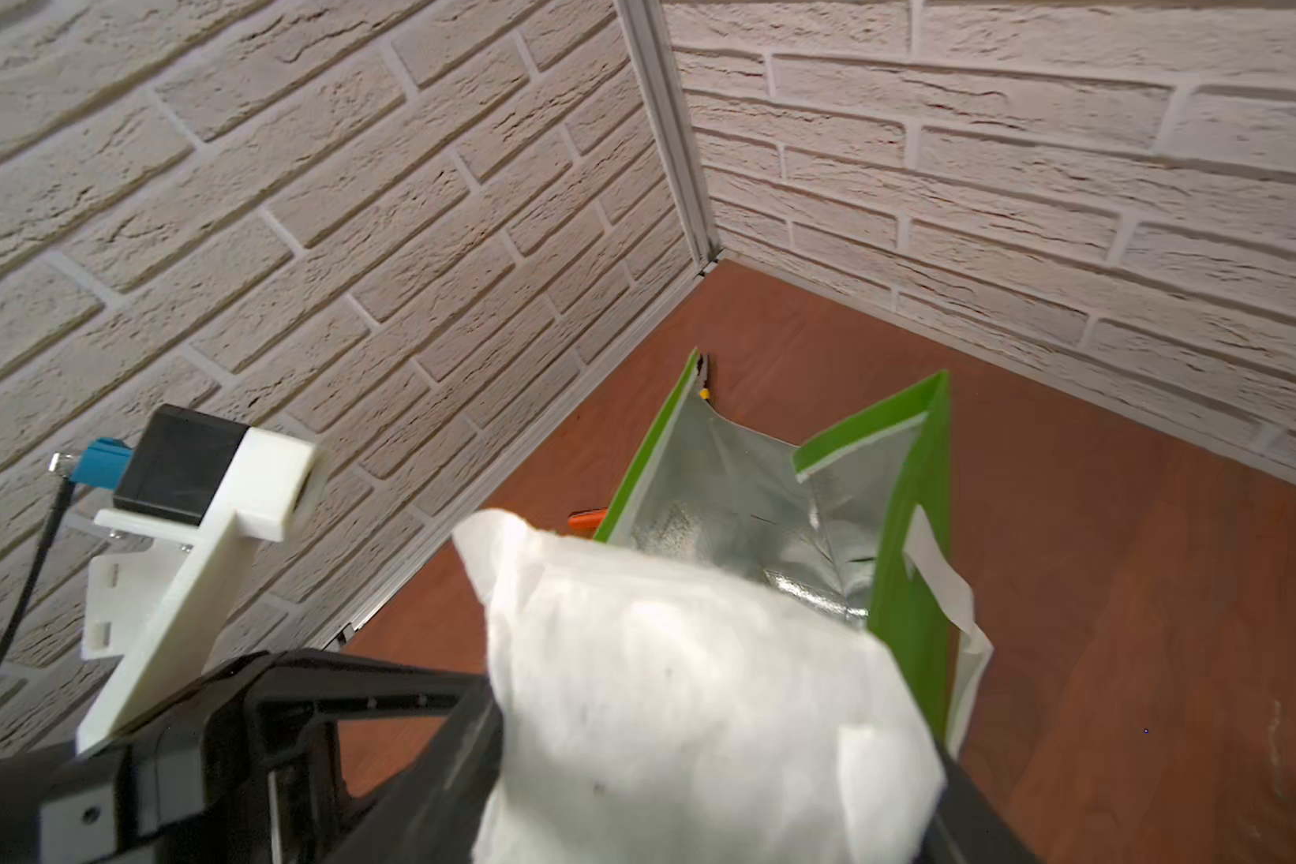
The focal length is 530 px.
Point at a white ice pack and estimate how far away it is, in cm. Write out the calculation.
Pixel: (686, 699)
Endpoints: (492, 688), (908, 688)
Size in the image = 908 − 492 = 416 px
Actual size ≈ 5.7 cm
Distance from the camera = focal length × actual size / size in the image = 530 × 5.7 / 416 = 7.3 cm
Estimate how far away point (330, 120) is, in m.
0.44
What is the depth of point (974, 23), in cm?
38.5
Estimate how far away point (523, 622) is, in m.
0.08
